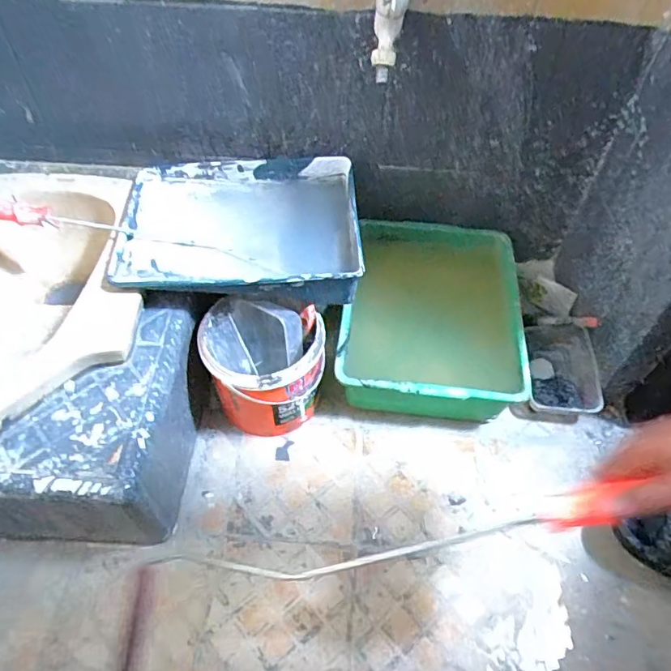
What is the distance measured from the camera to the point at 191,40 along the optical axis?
0.775 metres

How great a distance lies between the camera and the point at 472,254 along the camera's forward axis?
1009mm

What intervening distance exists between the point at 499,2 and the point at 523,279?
19.67 inches

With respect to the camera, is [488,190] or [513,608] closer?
[513,608]

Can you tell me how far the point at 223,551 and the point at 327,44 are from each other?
78.2cm

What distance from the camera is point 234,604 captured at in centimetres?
70.9

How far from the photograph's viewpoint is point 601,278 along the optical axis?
2.877ft

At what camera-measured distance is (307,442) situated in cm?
86.5

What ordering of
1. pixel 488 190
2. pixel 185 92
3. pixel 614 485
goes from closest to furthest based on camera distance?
pixel 614 485
pixel 185 92
pixel 488 190

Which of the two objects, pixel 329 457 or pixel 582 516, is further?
pixel 329 457

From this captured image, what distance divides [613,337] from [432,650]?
0.557 meters

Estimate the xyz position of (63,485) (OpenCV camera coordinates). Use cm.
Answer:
(-32.4, 17.9, 60.4)

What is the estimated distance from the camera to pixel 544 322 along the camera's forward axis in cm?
93.0

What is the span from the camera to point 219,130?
35.58 inches

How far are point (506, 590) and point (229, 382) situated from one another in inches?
19.53

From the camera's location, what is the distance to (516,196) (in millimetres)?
966

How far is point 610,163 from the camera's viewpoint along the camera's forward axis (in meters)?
0.899

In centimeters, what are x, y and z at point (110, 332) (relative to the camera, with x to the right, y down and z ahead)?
(-33.3, -0.4, 75.1)

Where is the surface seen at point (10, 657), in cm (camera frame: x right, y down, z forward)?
(-42.5, 42.0, 66.2)

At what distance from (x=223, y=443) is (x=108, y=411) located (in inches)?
9.29

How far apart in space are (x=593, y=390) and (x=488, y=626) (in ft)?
1.387

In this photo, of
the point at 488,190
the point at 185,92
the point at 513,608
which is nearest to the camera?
the point at 513,608

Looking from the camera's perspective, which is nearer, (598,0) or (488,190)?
(598,0)
